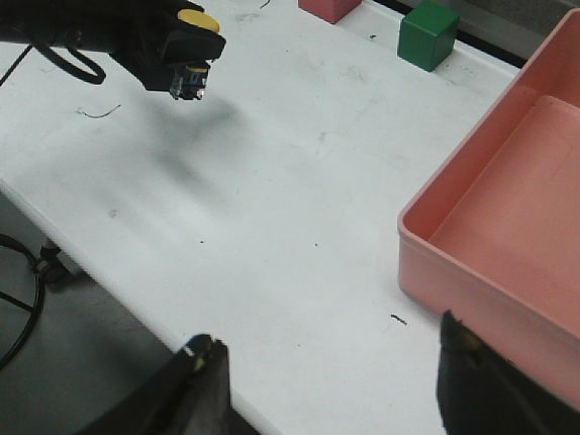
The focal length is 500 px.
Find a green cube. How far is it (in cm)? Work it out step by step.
Pixel: (429, 29)
Endpoints: (401, 21), (452, 47)
Size in the image = sqrt((452 - 401)^2 + (47 - 21)^2) = 57 px
Actual size: about 6.7 cm
Depth = focal length * actual size / size in the image = 500 * 6.7 / 57 = 58.8 cm
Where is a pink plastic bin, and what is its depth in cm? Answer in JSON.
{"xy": [523, 235], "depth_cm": 45.7}
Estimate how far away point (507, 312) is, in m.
0.338
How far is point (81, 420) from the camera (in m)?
1.109
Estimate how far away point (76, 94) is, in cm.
56.5
